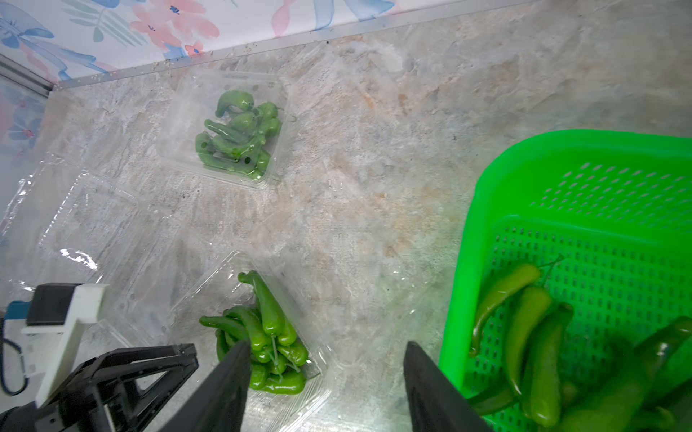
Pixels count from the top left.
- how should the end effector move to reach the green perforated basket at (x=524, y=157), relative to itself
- 14.1 cm right, then 4.3 cm up, then 11.9 cm forward
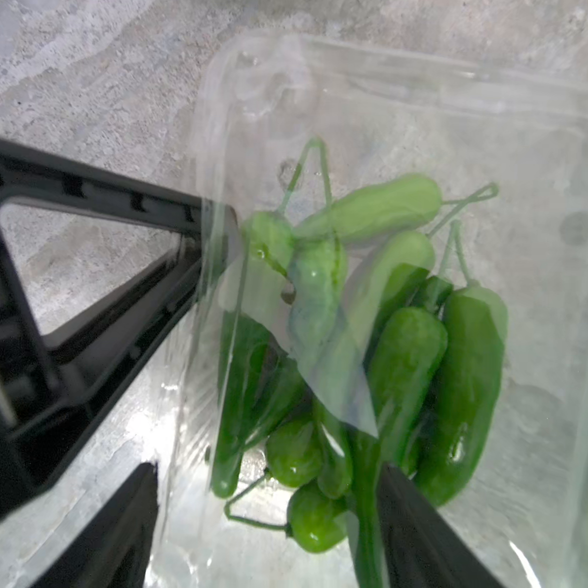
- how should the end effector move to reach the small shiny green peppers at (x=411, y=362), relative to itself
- 4.8 cm right, then 1.1 cm up, then 3.5 cm forward
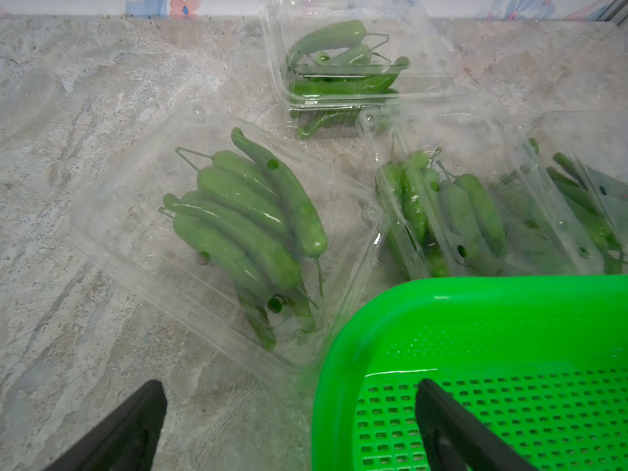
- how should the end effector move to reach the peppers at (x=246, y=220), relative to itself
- 3.1 cm left, then 1.6 cm up, then 10.7 cm forward
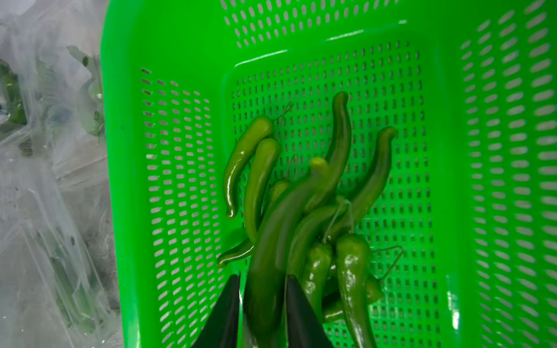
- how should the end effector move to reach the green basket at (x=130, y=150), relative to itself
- 9.3 cm left, then 4.3 cm up, then 5.9 cm forward
